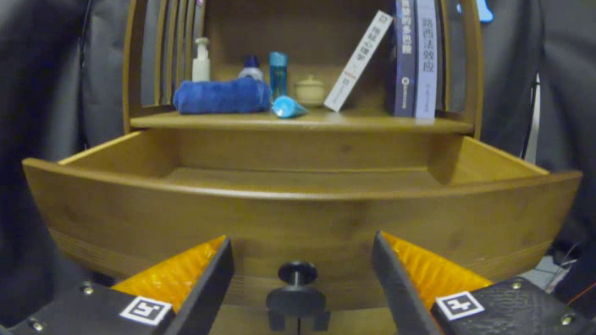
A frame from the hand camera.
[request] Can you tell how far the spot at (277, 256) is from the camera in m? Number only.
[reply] 0.177
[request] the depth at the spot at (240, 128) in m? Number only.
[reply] 0.378
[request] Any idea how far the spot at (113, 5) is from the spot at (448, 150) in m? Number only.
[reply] 0.971
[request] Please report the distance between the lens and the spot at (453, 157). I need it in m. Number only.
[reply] 0.404
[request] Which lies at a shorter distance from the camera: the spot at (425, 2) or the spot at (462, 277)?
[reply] spot at (462, 277)
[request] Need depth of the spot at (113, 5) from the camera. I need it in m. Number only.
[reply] 0.551
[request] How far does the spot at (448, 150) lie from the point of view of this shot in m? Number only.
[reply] 0.425
